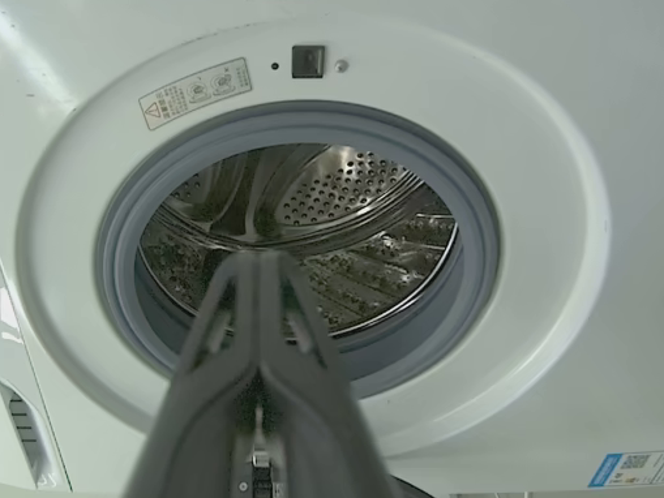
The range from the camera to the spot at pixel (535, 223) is 21.2 in.
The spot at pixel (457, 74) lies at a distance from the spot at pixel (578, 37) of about 3.0 in.
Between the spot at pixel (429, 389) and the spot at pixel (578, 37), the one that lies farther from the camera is the spot at pixel (429, 389).
